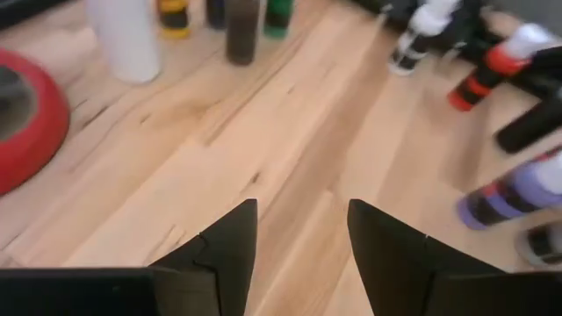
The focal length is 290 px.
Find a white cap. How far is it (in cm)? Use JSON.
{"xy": [531, 38], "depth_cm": 26.5}
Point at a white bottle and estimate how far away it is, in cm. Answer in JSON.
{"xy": [119, 17], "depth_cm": 22.3}
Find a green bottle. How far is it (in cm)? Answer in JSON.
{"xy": [284, 14], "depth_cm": 32.5}
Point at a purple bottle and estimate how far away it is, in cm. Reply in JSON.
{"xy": [523, 192], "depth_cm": 21.1}
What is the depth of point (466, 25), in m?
0.39
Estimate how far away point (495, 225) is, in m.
0.27
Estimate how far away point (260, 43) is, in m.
0.34
